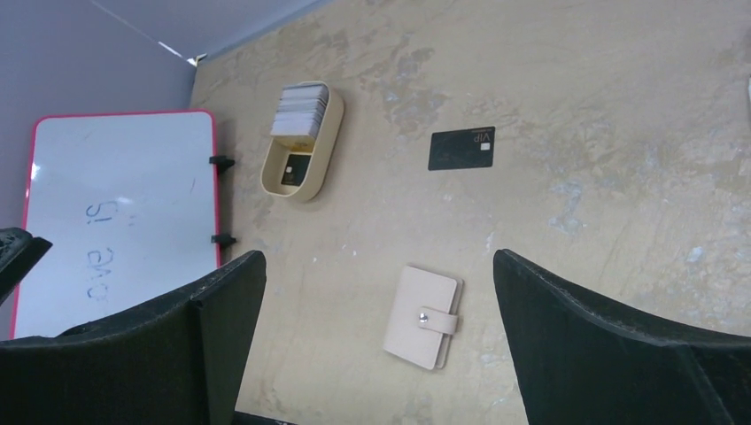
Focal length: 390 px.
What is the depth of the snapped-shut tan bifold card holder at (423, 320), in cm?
45.9
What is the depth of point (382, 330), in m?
0.486
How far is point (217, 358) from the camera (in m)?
0.106
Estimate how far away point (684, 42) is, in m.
0.387
